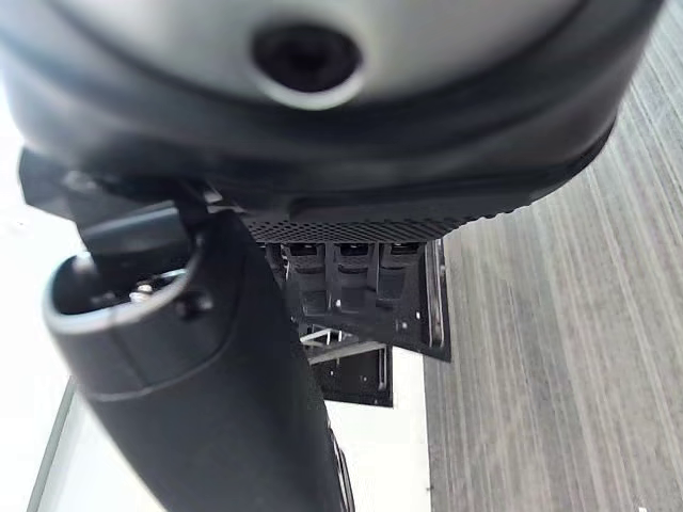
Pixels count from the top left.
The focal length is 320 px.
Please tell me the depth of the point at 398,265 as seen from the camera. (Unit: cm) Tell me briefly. The estimated depth of the point at 398,265 from the camera is 13.0 cm.
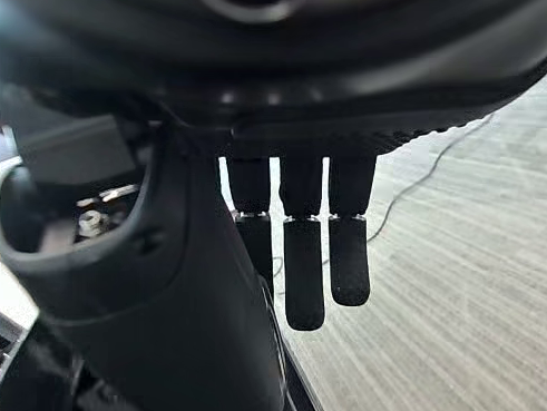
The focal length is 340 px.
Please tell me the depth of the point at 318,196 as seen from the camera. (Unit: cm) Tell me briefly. The estimated depth of the point at 318,196 from the camera is 13.2 cm.
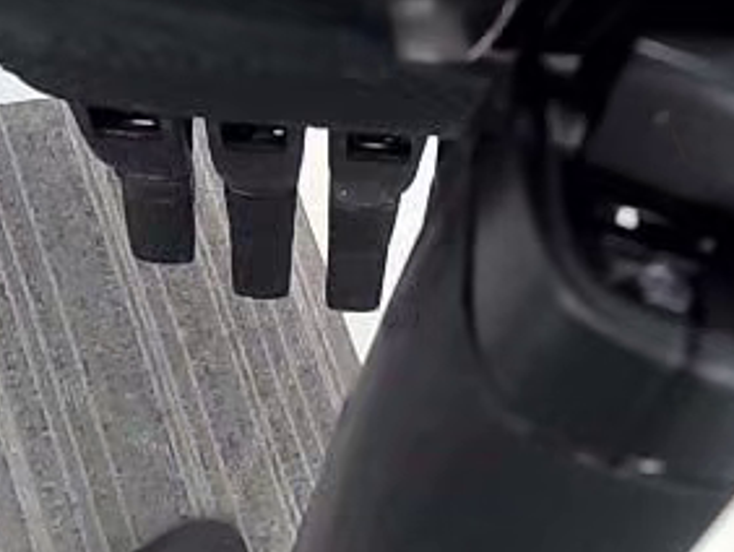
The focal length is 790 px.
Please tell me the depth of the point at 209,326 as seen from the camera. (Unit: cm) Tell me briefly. The estimated depth of the point at 209,326 from the camera is 68.1 cm.
